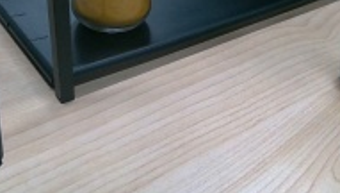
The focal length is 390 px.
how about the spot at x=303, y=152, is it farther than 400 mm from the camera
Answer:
nope
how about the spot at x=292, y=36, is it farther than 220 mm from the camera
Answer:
yep
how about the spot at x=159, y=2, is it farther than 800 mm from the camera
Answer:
nope
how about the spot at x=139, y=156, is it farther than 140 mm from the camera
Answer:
yep
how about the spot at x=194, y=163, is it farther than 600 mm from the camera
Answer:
nope
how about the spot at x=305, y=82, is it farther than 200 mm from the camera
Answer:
yep
